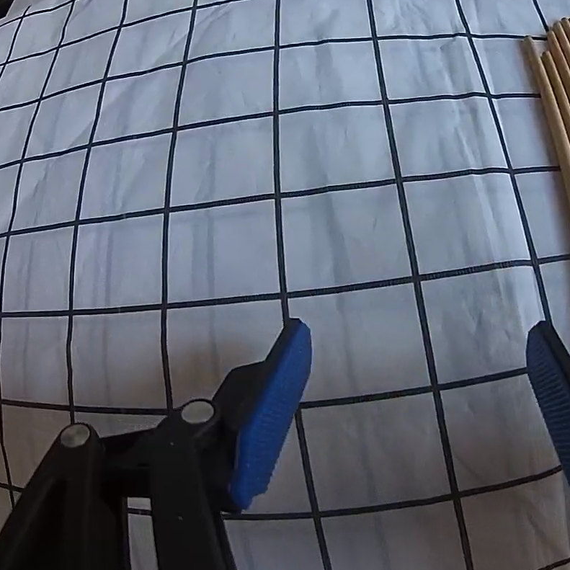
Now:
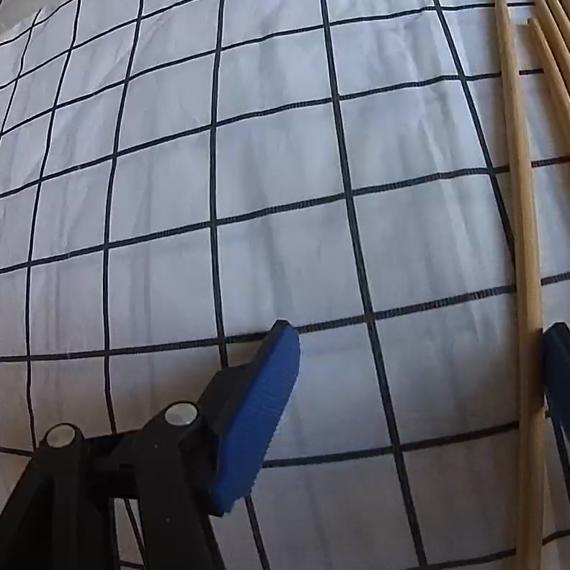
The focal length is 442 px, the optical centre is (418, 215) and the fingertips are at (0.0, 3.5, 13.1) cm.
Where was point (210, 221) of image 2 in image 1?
[275, 194]
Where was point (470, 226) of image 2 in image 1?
[497, 213]
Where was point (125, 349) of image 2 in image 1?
[185, 302]
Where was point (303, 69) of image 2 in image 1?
[356, 74]
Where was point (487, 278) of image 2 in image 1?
[510, 255]
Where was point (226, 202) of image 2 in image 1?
[290, 179]
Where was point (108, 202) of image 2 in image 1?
[168, 171]
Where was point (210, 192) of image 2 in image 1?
[274, 170]
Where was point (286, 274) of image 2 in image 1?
[345, 243]
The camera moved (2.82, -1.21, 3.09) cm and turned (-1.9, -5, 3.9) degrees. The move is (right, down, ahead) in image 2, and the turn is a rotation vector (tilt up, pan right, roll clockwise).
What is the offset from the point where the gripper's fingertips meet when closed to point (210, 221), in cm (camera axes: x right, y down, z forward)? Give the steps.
Match in image 1: (275, 194)
Lens distortion: too large to triangulate
Estimated depth: about 13.6 cm
Right of the camera: about -6.9 cm
Down from the camera: about 0.2 cm
Offset = (right, down, depth) - fingertips = (-6.9, 0.2, 13.6) - (0.0, 3.5, 13.1) = (-6.9, -3.3, 0.5) cm
Between the fingers? no
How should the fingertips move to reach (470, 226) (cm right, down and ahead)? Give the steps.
Match in image 1: (497, 213)
Lens distortion: small
Corrected for the turn = (497, 213) rotated by (1.9, 5, -3.9) degrees = (537, 191)
Parallax in x = 537 - 470 = 67 px
Pixels from centre = 537 - 418 = 119 px
Depth = (focal length * move right - pixels from centre * move ahead) / parallax = (442 * 2.82 - 119 * 3.09) / 67 = (1246.44 - 367.71) / 67 = 878.73 / 67 = 13.1 cm
Right of the camera = (x - centre x) * depth / focal length = (470 - 418) * 13.1 / 442 = 1.5 cm
Down from the camera = (y - centre y) * depth / focal length = (226 - 215) * 13.1 / 442 = 0.3 cm
Offset = (right, down, depth) - fingertips = (1.5, 0.3, 13.1) - (0.0, 3.5, 13.1) = (1.5, -3.2, 0.0) cm
Between the fingers? no
